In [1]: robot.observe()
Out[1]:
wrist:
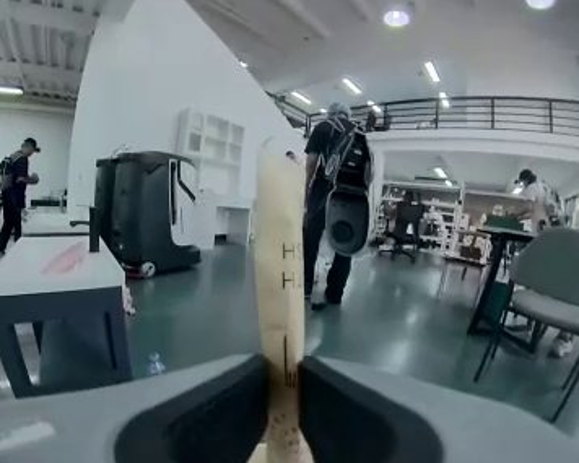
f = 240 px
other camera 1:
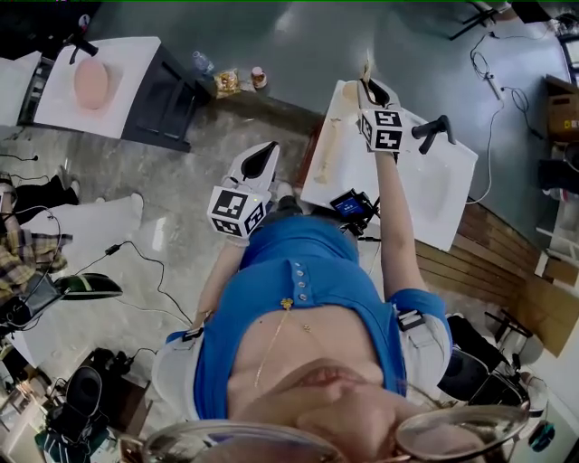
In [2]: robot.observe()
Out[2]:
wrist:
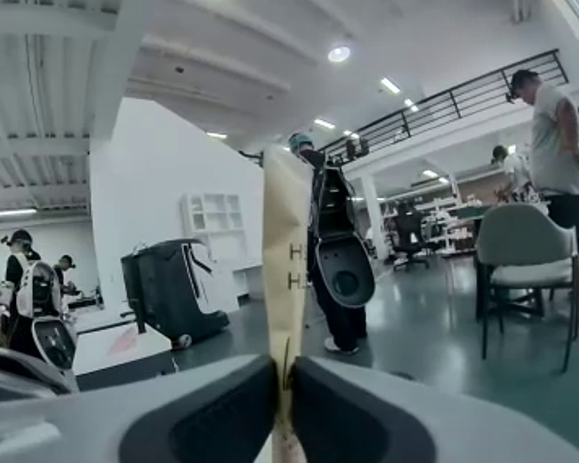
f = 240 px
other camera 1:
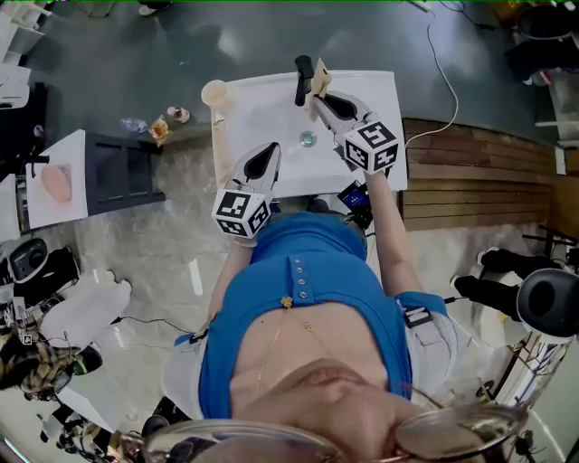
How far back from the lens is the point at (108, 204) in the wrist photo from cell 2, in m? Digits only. 2.36
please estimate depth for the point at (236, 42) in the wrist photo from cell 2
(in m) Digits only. 5.50
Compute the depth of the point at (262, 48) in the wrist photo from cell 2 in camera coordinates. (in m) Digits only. 5.87
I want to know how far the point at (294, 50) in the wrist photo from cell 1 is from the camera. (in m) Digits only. 7.08
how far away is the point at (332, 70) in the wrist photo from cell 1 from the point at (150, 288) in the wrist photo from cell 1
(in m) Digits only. 7.66
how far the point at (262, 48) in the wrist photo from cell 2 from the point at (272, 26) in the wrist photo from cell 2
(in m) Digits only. 0.81
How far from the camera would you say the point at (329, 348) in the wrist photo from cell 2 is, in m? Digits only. 1.69
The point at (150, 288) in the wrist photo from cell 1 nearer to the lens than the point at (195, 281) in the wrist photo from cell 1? Yes
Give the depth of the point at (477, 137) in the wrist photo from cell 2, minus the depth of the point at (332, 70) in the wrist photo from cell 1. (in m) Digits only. -2.23
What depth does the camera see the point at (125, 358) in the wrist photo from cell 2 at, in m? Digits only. 0.81
